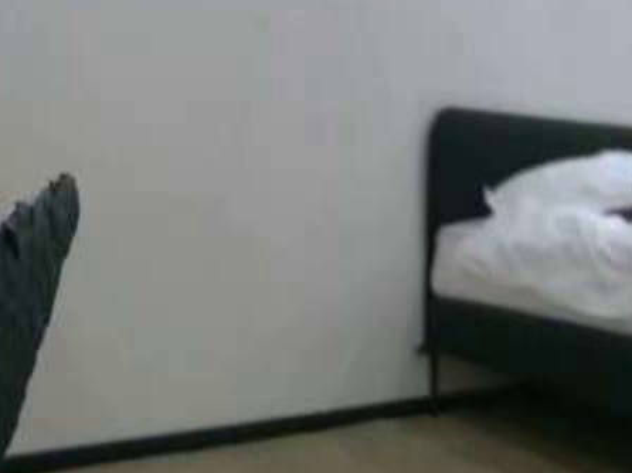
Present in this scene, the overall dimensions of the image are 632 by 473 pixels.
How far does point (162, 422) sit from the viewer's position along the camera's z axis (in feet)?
6.820

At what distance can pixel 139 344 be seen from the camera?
2057 millimetres

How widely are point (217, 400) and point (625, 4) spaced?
2.140 meters

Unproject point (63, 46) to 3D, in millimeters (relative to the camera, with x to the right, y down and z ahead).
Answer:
(-717, -406, 1934)

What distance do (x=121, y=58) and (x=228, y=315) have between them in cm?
67.2

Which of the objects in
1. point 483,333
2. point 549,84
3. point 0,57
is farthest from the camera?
point 549,84

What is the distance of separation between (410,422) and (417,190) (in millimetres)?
617

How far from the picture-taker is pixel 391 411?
245.6 cm

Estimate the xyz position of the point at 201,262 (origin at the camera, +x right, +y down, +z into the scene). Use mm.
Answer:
(-355, 59, 2150)

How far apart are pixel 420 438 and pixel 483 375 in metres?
0.473

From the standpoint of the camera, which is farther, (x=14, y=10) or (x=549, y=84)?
(x=549, y=84)

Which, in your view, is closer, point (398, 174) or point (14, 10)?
point (14, 10)

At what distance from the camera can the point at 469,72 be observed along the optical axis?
260.1cm

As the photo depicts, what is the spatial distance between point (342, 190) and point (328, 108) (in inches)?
8.51

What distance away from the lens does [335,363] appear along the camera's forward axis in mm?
2355

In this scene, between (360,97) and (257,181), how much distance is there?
443mm

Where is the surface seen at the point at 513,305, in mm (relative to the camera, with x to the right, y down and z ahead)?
(603, 156, 2135)

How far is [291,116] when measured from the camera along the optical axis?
227.9 centimetres

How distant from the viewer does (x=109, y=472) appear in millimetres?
1970

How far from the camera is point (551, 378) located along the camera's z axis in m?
2.029

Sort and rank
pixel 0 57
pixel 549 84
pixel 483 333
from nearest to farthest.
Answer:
pixel 0 57, pixel 483 333, pixel 549 84

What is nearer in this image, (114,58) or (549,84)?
(114,58)

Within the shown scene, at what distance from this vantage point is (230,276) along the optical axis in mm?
2193
